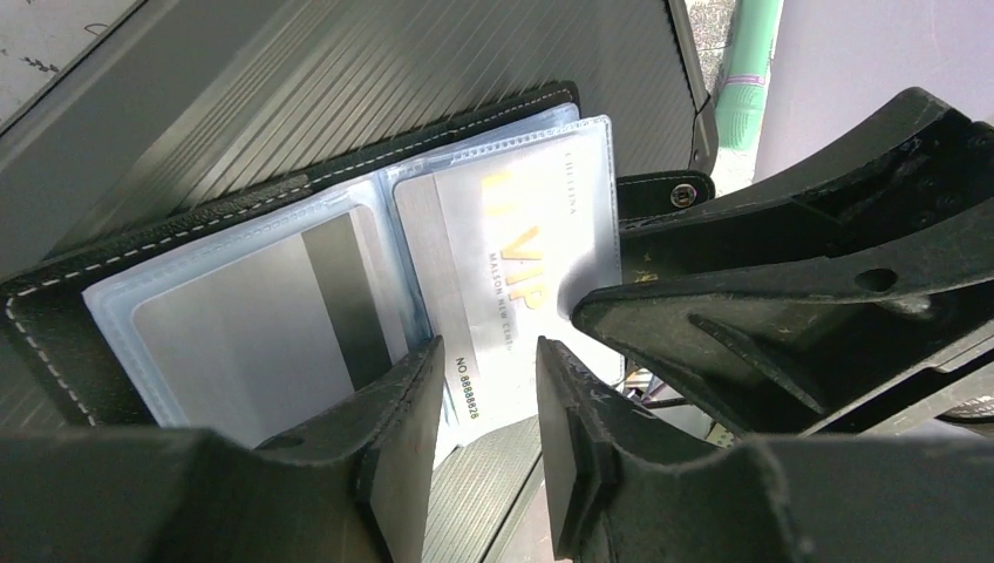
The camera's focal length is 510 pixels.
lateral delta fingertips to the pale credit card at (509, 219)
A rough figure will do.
right 5 mm
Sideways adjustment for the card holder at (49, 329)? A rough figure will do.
left 75 mm
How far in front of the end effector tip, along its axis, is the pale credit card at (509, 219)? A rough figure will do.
22 mm
